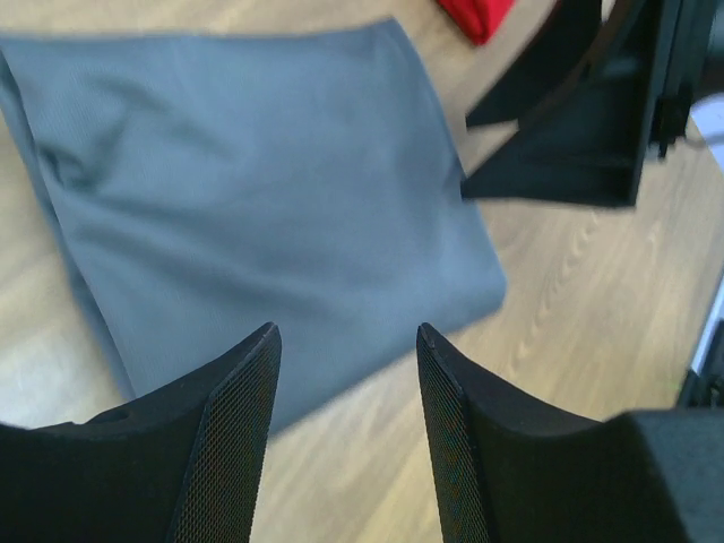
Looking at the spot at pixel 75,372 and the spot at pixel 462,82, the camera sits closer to the spot at pixel 75,372.
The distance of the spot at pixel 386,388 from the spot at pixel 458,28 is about 277 mm.
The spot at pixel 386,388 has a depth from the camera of 270 mm.
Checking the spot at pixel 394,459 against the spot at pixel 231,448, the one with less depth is the spot at pixel 231,448.
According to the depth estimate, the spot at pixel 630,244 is 422 mm from the camera.
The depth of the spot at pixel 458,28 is 342 mm.
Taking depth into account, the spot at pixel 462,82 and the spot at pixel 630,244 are 233 mm apart.
